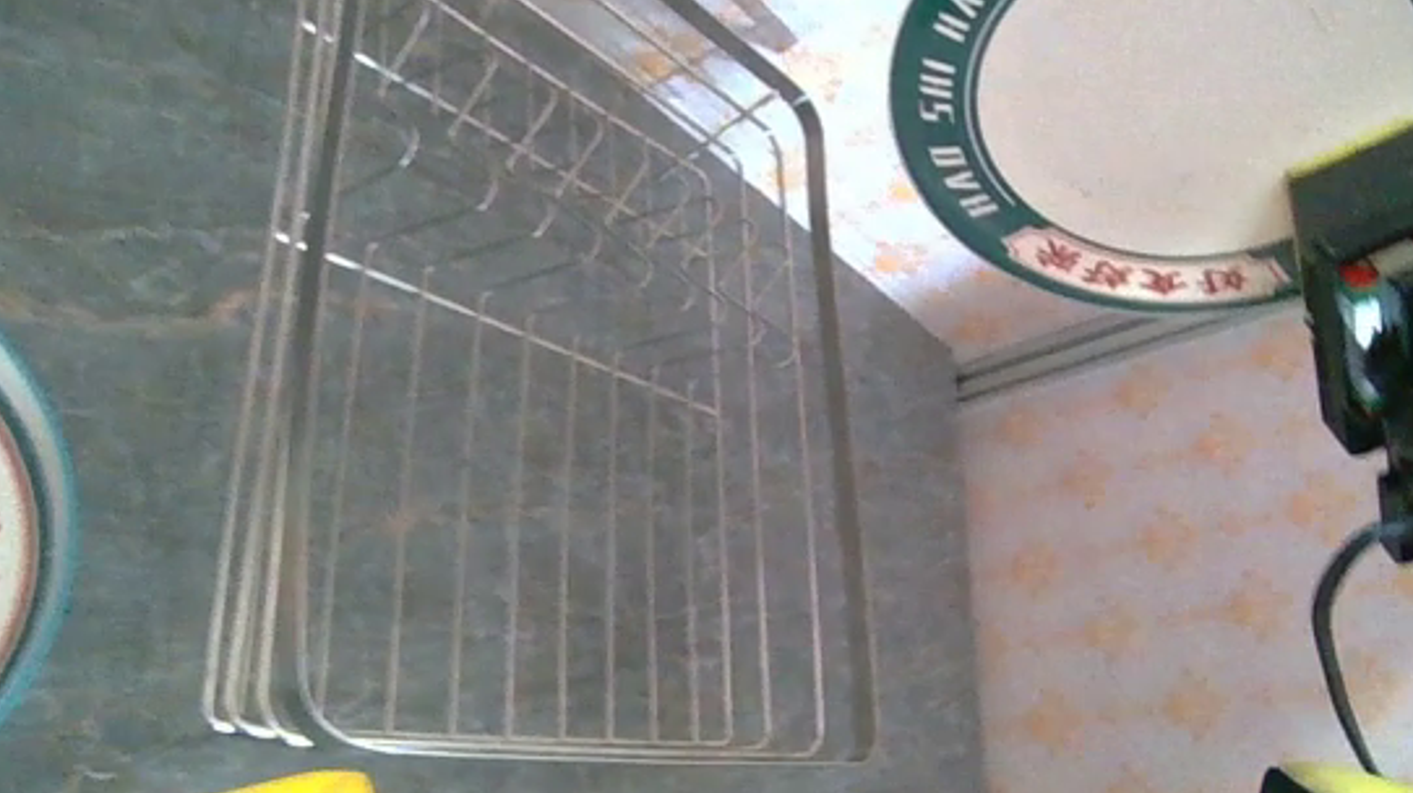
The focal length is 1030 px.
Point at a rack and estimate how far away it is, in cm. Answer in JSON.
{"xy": [543, 517], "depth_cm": 52.3}
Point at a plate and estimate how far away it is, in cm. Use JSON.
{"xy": [1187, 14], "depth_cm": 33.1}
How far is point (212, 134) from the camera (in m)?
0.428
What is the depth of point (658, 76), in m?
0.673
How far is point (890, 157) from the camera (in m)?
0.758
